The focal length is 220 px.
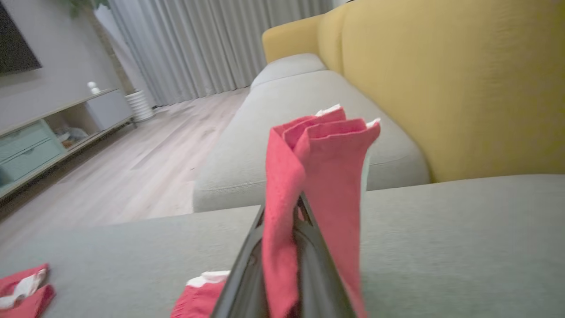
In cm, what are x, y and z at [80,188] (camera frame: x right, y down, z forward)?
(-147.5, 7.9, 154.5)

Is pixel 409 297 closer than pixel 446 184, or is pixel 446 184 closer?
pixel 409 297

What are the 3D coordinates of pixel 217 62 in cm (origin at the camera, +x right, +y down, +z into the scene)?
(-98.0, -172.0, 325.4)

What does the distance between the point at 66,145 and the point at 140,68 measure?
188.6 centimetres

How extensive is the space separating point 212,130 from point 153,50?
2276 mm

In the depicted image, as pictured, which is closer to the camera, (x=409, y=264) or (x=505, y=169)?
(x=409, y=264)

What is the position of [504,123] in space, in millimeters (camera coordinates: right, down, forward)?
(367, -90, 347)

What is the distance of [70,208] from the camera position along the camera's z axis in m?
1.33

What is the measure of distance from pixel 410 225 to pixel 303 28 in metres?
2.62

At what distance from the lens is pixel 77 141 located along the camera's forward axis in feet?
6.85

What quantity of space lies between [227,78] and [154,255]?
354.5cm

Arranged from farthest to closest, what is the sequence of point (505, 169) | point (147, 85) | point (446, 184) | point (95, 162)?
point (147, 85)
point (95, 162)
point (505, 169)
point (446, 184)

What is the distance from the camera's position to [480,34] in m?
0.32

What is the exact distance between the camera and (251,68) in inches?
129.60

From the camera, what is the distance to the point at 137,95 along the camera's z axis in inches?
109.74

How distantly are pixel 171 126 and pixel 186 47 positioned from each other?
1530mm

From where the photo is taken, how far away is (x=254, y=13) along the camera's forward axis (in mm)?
2924

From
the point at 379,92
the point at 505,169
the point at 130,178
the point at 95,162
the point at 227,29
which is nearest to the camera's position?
the point at 505,169

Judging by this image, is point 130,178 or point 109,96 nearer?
point 130,178

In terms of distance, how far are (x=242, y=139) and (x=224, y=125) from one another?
4.928 feet

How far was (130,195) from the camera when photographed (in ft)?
4.22

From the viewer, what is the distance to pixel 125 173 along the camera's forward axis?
5.211 feet

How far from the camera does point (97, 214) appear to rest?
1.19 metres
